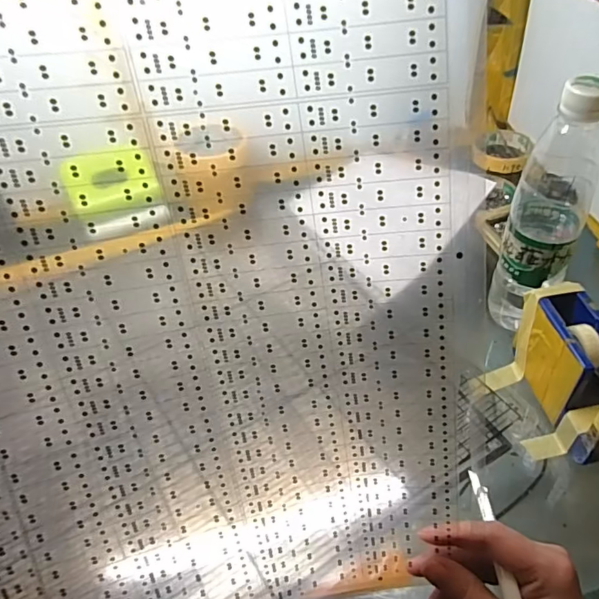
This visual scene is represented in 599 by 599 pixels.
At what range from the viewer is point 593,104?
34.2cm

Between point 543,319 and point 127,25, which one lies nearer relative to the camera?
point 127,25

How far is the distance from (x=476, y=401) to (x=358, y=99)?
1.015ft

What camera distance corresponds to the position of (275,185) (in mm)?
228

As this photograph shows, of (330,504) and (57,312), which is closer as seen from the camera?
(57,312)

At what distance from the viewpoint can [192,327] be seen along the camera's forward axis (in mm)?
248

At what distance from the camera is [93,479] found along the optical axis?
0.836ft

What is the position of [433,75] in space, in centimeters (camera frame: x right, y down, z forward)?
(5.4, -8.7, 20.4)

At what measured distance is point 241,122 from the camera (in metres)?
0.22

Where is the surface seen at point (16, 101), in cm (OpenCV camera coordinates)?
(-10.3, -7.3, 21.8)

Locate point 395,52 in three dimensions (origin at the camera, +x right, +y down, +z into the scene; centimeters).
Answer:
(3.9, -9.5, 20.5)

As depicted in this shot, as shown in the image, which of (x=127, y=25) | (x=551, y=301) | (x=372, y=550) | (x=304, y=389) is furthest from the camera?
(x=551, y=301)

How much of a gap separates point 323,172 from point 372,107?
3.2 centimetres

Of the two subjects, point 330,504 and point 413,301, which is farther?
point 330,504

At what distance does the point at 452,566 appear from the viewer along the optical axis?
28.7 cm

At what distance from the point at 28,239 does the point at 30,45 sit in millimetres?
71

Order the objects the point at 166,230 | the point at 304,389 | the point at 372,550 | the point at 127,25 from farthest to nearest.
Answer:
the point at 372,550
the point at 304,389
the point at 166,230
the point at 127,25

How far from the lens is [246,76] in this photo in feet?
0.71

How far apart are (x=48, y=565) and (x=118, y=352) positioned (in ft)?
0.37

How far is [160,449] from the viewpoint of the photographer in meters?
0.26

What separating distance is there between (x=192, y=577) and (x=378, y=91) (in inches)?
10.39

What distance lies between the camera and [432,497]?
276 millimetres

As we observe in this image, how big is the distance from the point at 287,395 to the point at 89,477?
0.10 m
